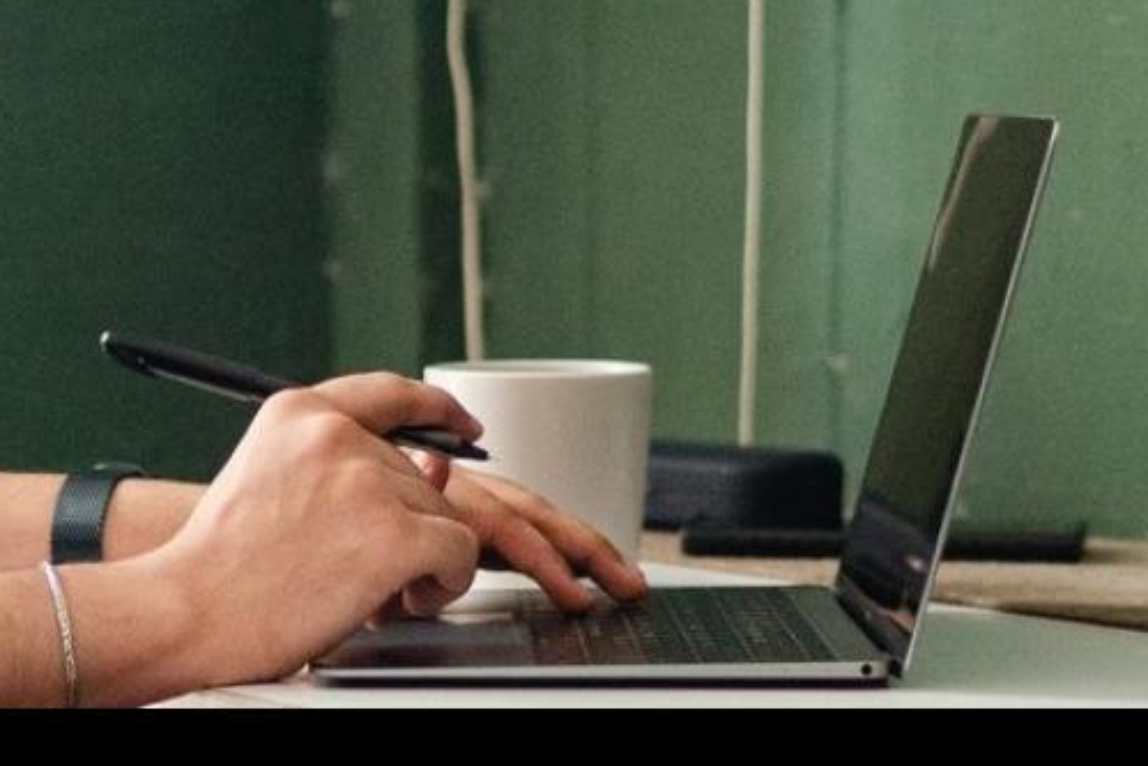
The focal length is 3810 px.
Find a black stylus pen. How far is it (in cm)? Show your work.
Location: (251, 387)
Opposite edges: (100, 341), (486, 456)
Size in pixels = sqrt((486 - 100)^2 + (456 - 341)^2) = 403 px
Actual size: about 15.2 cm
Distance from the camera = focal length * actual size / size in pixels = 3810 * 15.2 / 403 = 143.7 cm
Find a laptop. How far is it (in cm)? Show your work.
Location: (877, 530)
Opposite edges: (366, 682), (1057, 129)
Size in pixels = sqrt((1057 - 366)^2 + (682 - 129)^2) = 885 px
Actual size: about 30.5 cm
Distance from the camera = focal length * actual size / size in pixels = 3810 * 30.5 / 885 = 131.3 cm
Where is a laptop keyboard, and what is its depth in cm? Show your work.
Location: (679, 629)
Opposite edges: (530, 631), (813, 626)
Size in pixels = sqrt((813 - 530)^2 + (631 - 626)^2) = 283 px
Actual size: about 9.7 cm
Distance from the camera = focal length * actual size / size in pixels = 3810 * 9.7 / 283 = 130.6 cm
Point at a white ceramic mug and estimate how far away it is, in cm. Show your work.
Location: (564, 433)
Opposite edges: (431, 364), (645, 491)
Size in pixels = sqrt((645 - 431)^2 + (491 - 364)^2) = 249 px
Actual size: about 9.4 cm
Distance from the camera = focal length * actual size / size in pixels = 3810 * 9.4 / 249 = 143.8 cm
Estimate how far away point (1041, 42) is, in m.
1.665
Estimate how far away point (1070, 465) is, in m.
1.670
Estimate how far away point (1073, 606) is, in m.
1.406
